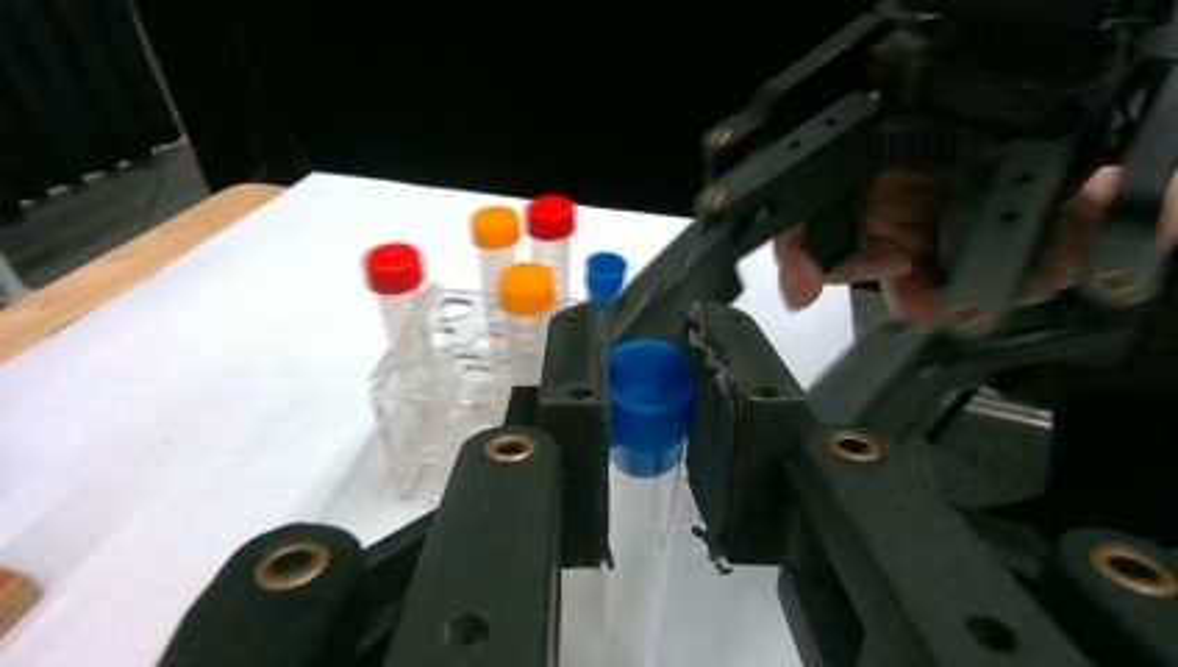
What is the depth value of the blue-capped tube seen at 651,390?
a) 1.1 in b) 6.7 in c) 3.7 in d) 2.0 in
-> c
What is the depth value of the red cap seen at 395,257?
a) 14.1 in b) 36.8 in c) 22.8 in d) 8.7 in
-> d
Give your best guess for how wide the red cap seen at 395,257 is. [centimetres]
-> 1.8 cm.
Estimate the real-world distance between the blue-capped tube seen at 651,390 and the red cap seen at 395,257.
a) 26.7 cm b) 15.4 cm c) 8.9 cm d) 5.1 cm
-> b
